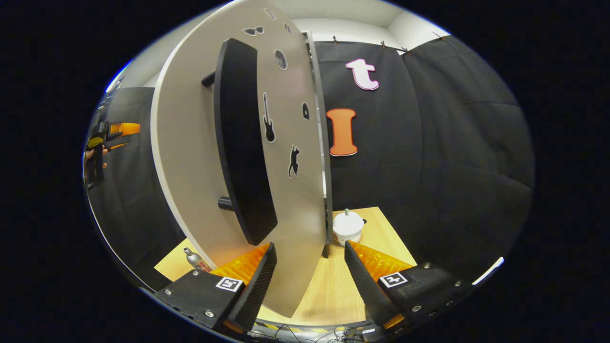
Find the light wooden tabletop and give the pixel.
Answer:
(329, 290)

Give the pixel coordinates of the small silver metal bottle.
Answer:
[193, 257]

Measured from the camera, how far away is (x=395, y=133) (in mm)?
755

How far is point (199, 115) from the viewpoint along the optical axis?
0.092m

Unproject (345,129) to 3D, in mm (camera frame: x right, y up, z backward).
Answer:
(213, 285, -783)

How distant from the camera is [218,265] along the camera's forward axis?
10.0cm

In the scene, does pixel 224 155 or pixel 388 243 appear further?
pixel 388 243

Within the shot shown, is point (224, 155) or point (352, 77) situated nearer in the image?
point (224, 155)

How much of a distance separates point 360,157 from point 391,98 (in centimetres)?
46.8

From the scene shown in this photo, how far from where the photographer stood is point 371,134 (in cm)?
77.6

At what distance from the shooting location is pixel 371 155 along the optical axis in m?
0.809

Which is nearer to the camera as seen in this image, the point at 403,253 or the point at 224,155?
the point at 224,155

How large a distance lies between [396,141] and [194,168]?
94.1 cm

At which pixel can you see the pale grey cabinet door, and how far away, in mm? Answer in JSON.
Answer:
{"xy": [190, 157], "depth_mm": 90}

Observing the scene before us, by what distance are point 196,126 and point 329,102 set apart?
797 millimetres

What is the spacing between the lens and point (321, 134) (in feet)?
1.418

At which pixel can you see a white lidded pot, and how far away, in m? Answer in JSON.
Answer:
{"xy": [348, 228], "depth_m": 0.555}

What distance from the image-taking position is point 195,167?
0.095m

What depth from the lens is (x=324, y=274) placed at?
454 mm

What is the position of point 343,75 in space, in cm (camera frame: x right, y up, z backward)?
(21.6, 65.3, -68.0)

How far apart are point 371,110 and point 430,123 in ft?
1.334
